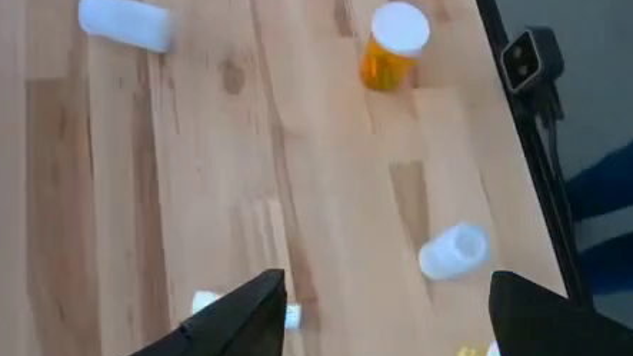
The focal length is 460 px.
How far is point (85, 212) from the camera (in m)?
0.328
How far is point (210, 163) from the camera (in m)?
0.359
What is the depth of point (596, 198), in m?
1.072
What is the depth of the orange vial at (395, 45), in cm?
37.3
